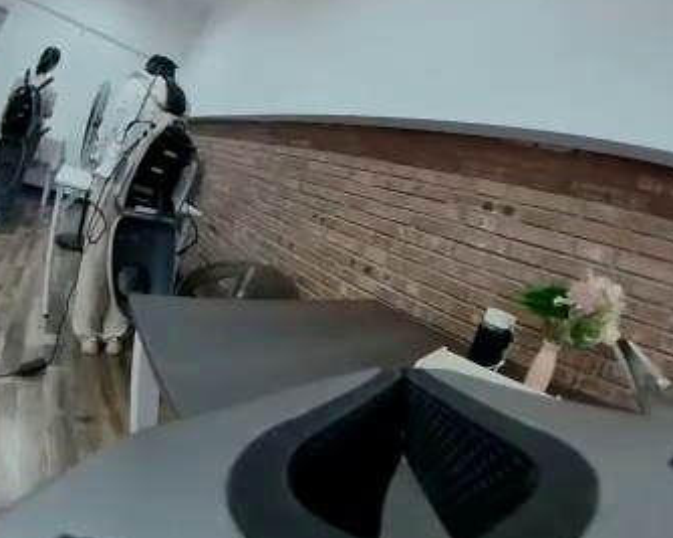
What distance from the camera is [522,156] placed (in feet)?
2.583

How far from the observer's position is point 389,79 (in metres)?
1.013

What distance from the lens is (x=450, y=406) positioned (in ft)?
0.277

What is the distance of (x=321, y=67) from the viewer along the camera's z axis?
1.321 metres

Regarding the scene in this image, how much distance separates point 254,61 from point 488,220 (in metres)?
1.974

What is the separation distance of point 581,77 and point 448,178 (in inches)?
21.06

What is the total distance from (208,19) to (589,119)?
4.673 meters

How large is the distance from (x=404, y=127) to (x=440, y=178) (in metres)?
0.255

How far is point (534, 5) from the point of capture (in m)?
0.616

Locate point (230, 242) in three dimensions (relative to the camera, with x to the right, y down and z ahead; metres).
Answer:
(-0.686, -0.157, 1.972)

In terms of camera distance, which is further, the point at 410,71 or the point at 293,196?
the point at 293,196

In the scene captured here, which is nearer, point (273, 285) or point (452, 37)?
point (452, 37)

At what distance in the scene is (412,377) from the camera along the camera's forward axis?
0.338 ft

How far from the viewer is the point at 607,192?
2.025 feet

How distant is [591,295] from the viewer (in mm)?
501

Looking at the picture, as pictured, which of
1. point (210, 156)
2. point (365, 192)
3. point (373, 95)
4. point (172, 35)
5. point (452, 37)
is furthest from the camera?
point (172, 35)

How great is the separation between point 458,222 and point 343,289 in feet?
1.798

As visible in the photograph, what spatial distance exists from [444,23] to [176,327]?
1.253 metres

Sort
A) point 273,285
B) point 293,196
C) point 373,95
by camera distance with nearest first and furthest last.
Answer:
1. point 373,95
2. point 273,285
3. point 293,196

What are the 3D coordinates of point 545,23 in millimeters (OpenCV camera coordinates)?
(617, -745, 600)

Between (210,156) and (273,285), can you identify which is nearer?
(273,285)

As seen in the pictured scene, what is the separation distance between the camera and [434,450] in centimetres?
9.2

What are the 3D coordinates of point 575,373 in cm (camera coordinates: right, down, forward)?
(63.0, 31.6, 67.1)
